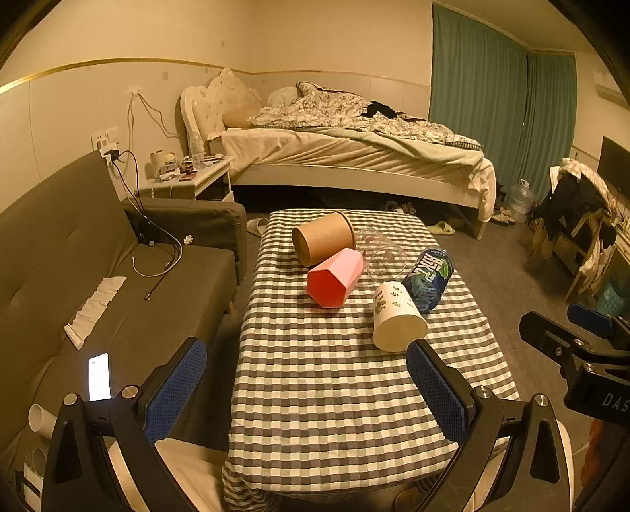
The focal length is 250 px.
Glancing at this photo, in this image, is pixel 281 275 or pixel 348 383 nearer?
pixel 348 383

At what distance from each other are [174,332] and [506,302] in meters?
1.557

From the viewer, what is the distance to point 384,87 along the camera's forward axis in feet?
7.350

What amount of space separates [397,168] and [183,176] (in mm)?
1200

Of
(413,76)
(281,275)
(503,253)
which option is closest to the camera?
(281,275)

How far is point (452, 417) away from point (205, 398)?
2.668 feet

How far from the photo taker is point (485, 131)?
7.671 feet

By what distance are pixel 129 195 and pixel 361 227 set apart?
41.85 inches

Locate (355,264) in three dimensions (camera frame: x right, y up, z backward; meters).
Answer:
(0.062, -0.013, -0.374)

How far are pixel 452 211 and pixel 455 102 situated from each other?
1734 millimetres

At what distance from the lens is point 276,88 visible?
2.345 meters

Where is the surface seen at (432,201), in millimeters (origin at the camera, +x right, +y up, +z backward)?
(944, 452, -1783)

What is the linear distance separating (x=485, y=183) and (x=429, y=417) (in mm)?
1646

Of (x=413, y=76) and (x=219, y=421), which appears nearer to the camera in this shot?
(x=219, y=421)

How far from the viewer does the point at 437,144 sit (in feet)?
4.243

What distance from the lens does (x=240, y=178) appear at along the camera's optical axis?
147.6 centimetres

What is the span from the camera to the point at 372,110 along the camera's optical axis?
1.662m

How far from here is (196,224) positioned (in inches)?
32.25

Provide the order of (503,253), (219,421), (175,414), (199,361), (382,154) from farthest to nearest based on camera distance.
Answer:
(503,253) → (382,154) → (219,421) → (199,361) → (175,414)

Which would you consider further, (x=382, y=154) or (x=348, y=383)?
(x=382, y=154)

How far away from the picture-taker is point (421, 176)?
138.7cm

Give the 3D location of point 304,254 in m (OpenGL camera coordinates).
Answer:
(-0.019, 0.002, -0.430)

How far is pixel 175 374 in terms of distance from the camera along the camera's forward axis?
0.073 meters
